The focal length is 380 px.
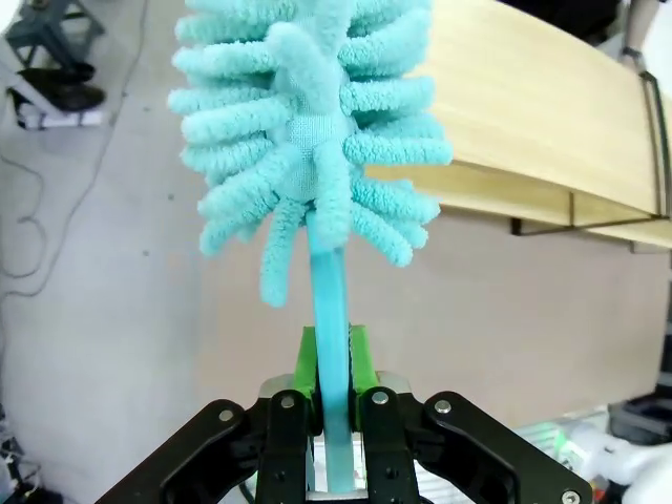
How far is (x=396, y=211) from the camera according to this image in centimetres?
10.6

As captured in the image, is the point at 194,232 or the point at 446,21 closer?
the point at 446,21

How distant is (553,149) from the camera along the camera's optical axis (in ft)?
1.05

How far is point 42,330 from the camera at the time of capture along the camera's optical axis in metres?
1.26

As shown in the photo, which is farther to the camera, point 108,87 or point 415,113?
point 108,87

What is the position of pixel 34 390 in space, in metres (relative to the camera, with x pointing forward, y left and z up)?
(1.241, 1.364, -0.594)

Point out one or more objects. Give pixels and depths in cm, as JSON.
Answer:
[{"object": "teal duster", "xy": [315, 137], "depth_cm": 9.1}]

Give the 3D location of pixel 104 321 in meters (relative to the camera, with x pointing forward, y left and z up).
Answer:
(1.316, 0.938, -0.258)

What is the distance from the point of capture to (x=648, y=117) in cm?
35.5

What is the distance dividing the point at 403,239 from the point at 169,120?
1557 mm

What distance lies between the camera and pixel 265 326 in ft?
1.97

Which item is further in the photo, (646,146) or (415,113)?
(646,146)

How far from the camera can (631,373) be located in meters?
0.77

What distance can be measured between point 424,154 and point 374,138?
0.58 inches

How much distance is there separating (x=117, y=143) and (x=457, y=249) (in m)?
1.38

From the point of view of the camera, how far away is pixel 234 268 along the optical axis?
593 millimetres

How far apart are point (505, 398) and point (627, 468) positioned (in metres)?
0.47

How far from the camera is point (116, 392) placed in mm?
1322
